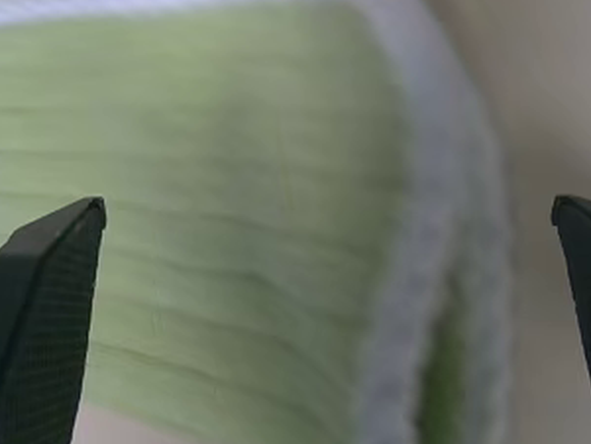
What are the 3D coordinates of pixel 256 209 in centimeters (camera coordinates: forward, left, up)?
(19.6, 1.0, 0.3)

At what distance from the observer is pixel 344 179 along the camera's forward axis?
180mm

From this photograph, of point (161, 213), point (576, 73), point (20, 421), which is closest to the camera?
point (20, 421)

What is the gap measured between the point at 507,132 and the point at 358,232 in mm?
42

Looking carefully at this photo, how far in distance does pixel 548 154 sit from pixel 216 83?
8.8 centimetres

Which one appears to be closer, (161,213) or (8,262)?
(8,262)

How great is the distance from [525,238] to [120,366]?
0.131 m

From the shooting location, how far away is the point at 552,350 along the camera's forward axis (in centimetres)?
15.8

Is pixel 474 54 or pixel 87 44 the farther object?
pixel 87 44

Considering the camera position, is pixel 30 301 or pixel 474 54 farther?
pixel 474 54

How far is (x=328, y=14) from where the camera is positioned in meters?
0.178

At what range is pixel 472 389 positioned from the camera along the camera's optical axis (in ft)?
0.556

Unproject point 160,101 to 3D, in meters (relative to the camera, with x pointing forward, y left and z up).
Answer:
(0.211, 0.038, 0.034)

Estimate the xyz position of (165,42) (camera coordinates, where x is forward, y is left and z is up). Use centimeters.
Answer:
(20.7, 3.6, 4.9)

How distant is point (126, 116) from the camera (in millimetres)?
219

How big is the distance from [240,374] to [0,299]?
0.118 meters

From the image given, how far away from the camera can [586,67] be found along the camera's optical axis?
5.77 inches

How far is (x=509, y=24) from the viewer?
0.154 m

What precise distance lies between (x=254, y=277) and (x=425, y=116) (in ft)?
0.206

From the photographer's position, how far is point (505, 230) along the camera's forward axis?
0.525 ft

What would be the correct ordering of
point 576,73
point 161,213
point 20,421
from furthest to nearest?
point 161,213 → point 576,73 → point 20,421

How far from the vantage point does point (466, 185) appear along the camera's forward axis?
0.163 m

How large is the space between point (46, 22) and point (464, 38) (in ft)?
0.450
